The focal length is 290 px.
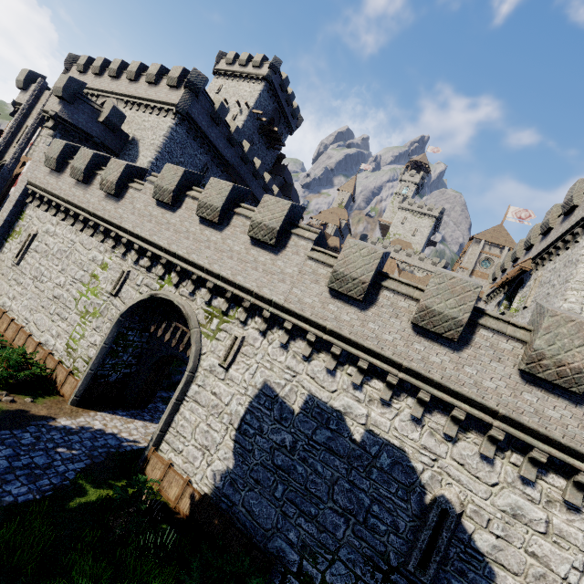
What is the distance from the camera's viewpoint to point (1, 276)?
18.1m

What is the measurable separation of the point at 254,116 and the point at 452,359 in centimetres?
4307

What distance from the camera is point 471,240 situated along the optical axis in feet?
159

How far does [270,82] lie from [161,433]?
1785 inches

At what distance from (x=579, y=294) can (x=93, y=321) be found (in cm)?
2437

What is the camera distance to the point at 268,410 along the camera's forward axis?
35.0ft

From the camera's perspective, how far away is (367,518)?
29.1ft

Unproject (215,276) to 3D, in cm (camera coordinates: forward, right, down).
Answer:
(1231, -321, -63)

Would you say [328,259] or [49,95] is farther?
[49,95]

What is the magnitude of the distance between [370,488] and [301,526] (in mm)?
2592

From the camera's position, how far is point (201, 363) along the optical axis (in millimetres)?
12016

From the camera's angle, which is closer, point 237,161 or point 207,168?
point 207,168

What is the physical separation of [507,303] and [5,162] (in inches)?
1790

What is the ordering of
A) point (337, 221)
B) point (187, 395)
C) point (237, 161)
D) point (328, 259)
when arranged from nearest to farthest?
1. point (328, 259)
2. point (187, 395)
3. point (237, 161)
4. point (337, 221)

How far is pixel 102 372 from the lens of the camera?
1440 cm

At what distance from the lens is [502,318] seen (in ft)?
28.2

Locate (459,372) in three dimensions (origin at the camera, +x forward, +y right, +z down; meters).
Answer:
(8.61, 4.94, 2.38)

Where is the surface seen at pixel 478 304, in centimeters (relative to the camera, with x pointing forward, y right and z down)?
(4488, 2868, 189)

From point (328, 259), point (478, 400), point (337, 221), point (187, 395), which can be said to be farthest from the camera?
point (337, 221)

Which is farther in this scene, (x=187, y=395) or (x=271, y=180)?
(x=271, y=180)

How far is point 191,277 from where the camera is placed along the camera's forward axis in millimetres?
12844

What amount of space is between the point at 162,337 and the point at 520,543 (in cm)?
1611

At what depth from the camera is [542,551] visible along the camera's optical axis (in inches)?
295
